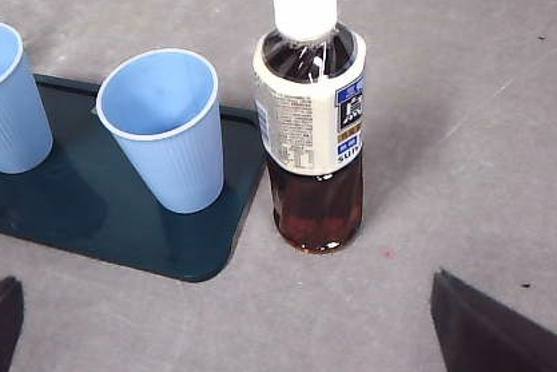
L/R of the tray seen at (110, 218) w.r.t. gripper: Left
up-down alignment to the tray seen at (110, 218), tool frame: Down 15 cm
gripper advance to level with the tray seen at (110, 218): 31 cm
